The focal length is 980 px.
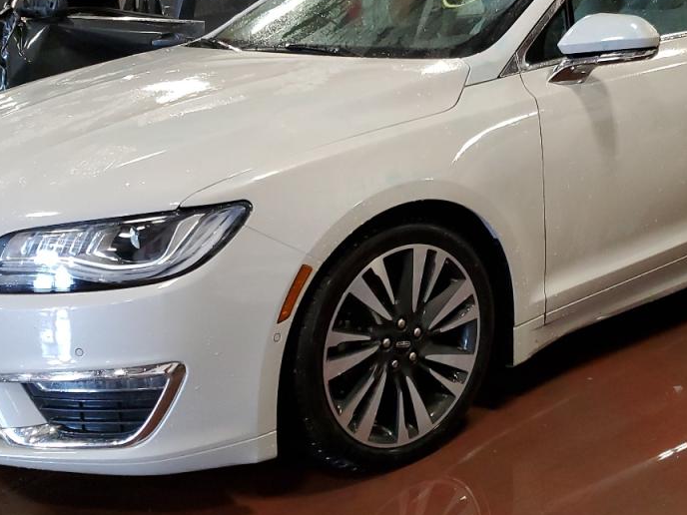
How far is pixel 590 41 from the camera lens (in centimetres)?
243

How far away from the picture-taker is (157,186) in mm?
2037

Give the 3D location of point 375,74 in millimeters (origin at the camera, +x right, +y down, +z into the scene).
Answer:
(84, -468, 2478)

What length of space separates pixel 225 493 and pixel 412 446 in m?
0.47

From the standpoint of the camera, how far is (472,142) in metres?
2.35

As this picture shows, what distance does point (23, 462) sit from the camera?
215 centimetres

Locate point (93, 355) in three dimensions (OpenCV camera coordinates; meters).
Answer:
(-0.50, 0.20, 2.00)

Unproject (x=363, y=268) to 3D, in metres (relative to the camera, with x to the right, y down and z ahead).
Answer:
(0.05, 0.03, 2.24)

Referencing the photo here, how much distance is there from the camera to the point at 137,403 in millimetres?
2062

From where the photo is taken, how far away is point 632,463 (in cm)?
244

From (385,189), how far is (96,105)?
825 mm

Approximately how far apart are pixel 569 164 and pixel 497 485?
2.77 feet

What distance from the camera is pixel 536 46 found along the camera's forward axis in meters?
2.56

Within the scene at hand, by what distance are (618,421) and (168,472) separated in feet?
4.12

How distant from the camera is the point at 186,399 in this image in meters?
2.06

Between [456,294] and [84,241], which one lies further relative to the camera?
[456,294]

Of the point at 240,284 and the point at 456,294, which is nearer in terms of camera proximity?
the point at 240,284

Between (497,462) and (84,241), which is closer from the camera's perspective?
(84,241)

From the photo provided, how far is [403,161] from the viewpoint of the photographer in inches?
88.2

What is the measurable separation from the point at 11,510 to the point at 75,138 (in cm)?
90

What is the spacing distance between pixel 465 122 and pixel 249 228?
25.6 inches
